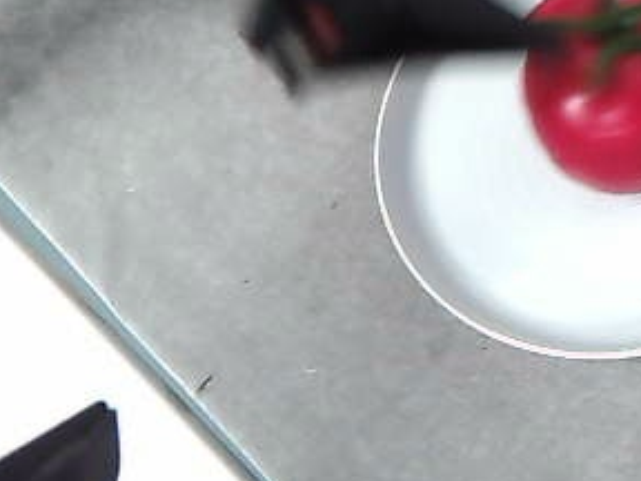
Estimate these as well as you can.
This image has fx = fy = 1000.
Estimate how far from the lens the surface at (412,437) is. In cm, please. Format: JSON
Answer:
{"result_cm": 38.0}
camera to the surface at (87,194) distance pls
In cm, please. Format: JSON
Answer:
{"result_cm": 49.4}
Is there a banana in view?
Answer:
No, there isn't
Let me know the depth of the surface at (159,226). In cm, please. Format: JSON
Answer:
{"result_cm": 46.9}
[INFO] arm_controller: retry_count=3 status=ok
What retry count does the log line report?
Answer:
The log line reports a retry count of 3.
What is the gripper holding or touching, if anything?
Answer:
It doesn't clearly hold anything, though a dark, blurry part at the top reaches to the red tomato and may be touching it.
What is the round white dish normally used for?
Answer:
Serving food
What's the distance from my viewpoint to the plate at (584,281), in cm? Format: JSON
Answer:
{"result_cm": 36.8}
